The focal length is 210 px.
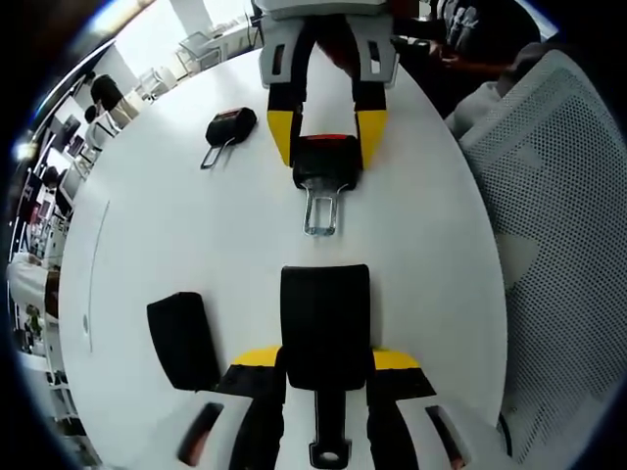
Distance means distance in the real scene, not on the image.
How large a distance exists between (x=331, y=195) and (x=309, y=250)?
0.042 meters

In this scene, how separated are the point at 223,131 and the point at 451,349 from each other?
0.909 ft

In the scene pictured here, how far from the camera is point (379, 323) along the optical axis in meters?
0.126

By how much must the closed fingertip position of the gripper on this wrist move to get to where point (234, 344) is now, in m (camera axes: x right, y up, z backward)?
(-0.069, -0.011, -0.016)

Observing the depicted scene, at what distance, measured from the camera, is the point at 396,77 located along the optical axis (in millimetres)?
211

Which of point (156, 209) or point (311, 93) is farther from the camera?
point (311, 93)

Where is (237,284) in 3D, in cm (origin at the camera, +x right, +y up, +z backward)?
(-6.5, -2.6, -14.5)

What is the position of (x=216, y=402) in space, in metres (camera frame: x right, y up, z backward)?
(-0.036, -0.052, -0.049)

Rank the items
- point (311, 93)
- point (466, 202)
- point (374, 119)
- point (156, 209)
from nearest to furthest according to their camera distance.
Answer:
point (374, 119) < point (466, 202) < point (156, 209) < point (311, 93)

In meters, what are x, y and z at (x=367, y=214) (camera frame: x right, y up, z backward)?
(0.032, 0.025, -0.149)

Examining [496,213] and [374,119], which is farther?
[496,213]

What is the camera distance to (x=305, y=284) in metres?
0.106

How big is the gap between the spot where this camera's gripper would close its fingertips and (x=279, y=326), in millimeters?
38

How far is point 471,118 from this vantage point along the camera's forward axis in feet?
0.512

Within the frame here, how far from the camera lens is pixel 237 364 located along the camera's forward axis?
0.249ft

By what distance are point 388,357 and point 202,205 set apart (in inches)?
7.73

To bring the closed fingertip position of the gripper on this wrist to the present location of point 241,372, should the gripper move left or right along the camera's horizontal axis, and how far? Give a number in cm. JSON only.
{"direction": "left", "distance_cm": 3.8}

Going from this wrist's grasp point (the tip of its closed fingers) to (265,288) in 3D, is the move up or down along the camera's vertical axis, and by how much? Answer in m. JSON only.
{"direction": "up", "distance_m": 0.031}

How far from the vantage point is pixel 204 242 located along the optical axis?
16.0 centimetres

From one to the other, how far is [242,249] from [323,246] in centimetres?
6.4

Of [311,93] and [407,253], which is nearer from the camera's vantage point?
[407,253]

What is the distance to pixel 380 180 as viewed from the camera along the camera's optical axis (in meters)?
0.156

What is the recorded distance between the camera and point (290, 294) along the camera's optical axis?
0.106 metres

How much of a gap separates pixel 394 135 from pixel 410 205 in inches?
3.12

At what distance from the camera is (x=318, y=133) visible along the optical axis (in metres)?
0.181

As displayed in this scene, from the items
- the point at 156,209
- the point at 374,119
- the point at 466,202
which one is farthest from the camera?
the point at 156,209

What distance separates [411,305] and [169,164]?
32.0cm
